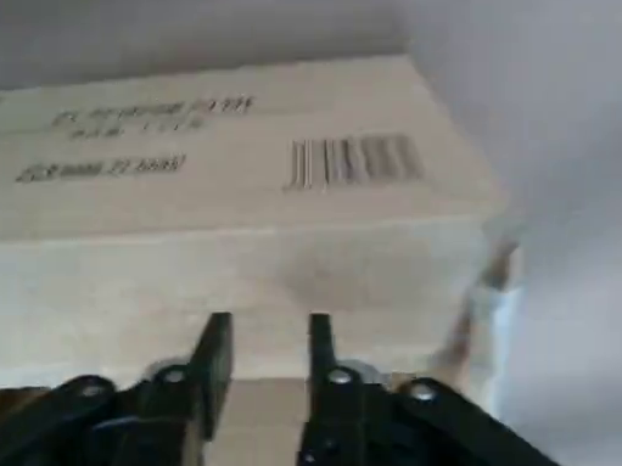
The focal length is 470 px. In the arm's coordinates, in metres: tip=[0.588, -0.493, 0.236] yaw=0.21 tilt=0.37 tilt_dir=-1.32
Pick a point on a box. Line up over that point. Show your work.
Box: at (93, 215)
Going straight down, the gripper lands at: (272, 320)
Error right in the image: about -0.061 m
Error up in the image: about 0.034 m
Image right, in the arm's axes = (cos(yaw), sin(yaw)) = (cos(0.21), sin(0.21)) = (0.978, 0.208)
Image up, in the arm's axes = (-sin(yaw), cos(yaw)) = (-0.208, 0.978)
Move = error right * image right + error up * image up = -0.061 * (0.978, 0.208) + 0.034 * (-0.208, 0.978) = (-0.067, 0.021) m
Goal = tip + move = (0.588, -0.493) + (-0.067, 0.021) = (0.521, -0.472) m
Distance to move = sqrt((-0.067)^2 + 0.021^2) = 0.070 m
Lined up before the move (within 0.02 m)? 0.070 >= 0.02, so no
